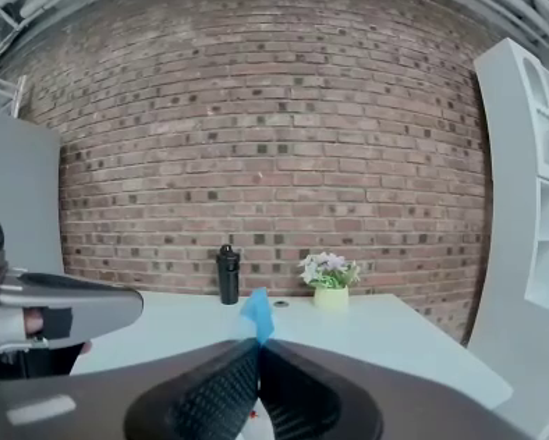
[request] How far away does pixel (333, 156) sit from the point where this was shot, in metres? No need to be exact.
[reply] 0.79 m
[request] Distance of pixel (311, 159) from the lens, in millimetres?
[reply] 789 mm
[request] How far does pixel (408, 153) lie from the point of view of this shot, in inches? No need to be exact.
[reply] 31 in
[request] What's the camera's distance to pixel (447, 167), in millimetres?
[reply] 802 mm
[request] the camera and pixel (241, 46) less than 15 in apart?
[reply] no
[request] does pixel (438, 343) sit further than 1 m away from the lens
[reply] no
